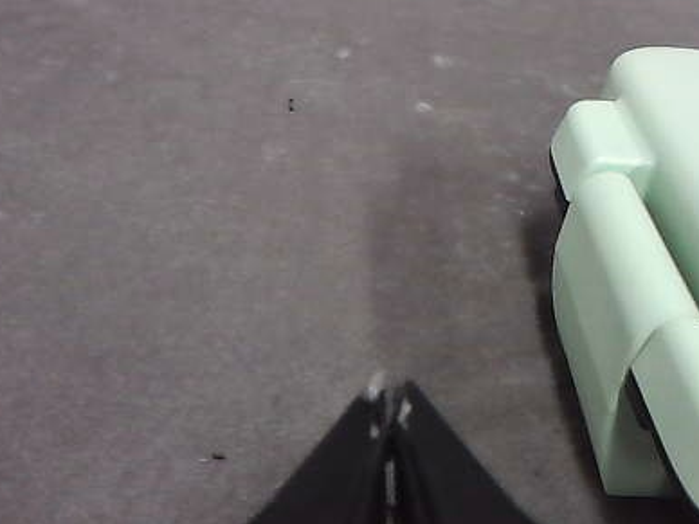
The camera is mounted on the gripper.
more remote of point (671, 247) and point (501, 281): point (501, 281)
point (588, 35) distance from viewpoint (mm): 576
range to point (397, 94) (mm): 475
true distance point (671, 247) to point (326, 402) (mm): 123
